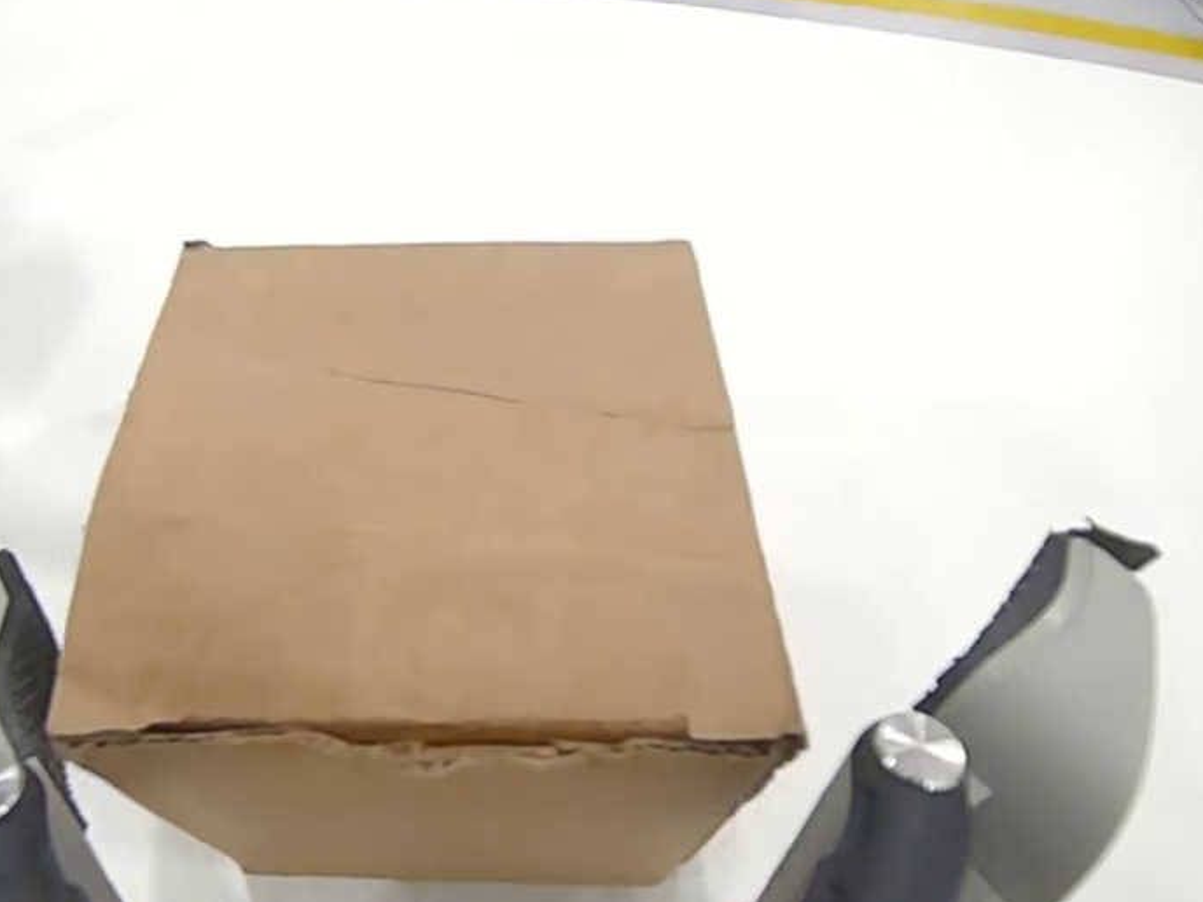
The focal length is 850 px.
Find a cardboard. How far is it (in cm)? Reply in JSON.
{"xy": [422, 582], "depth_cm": 10.1}
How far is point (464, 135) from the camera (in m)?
0.293
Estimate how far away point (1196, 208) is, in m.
0.258
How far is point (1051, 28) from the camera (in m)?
1.567
